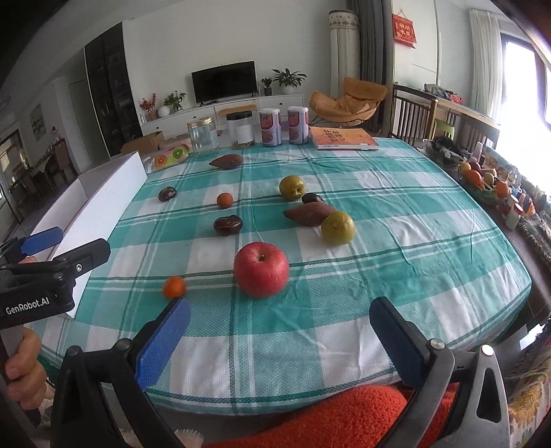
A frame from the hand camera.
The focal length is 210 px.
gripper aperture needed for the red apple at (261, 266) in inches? About 2.5 in
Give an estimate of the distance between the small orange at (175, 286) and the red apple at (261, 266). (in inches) About 4.9 in
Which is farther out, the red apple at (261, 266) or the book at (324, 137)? The book
